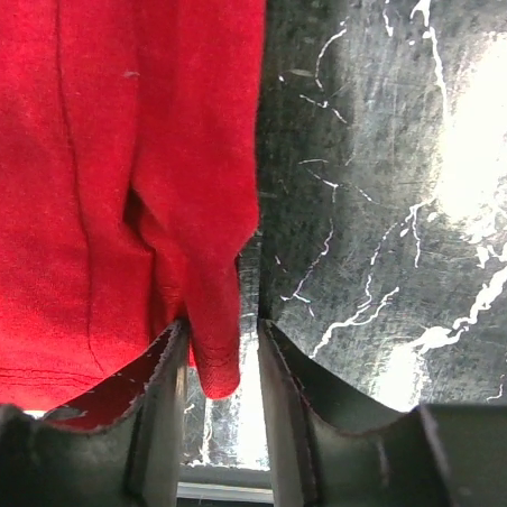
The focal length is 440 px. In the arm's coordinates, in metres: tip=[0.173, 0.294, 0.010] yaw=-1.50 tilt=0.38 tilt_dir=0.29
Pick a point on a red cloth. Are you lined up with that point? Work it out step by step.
Red cloth: at (60, 184)
Going straight down, the gripper lands at: (222, 331)
Gap right in the image: about -0.041 m
Gap up in the image: about 0.054 m
Image right, in the arm's axes = (cos(yaw), sin(yaw)) = (cos(-1.50), sin(-1.50)) = (0.071, -0.997)
Image up, in the arm's axes = (-sin(yaw), cos(yaw)) = (0.997, 0.071)
Move = gap right * image right + gap up * image up = -0.041 * (0.071, -0.997) + 0.054 * (0.997, 0.071) = (0.051, 0.045) m
New position = tip + move = (0.173, 0.294) + (0.051, 0.045) = (0.224, 0.339) m
Distance to move = sqrt(0.051^2 + 0.045^2) = 0.068 m
Lined up (within 0.02 m)? 0.068 >= 0.02, so no
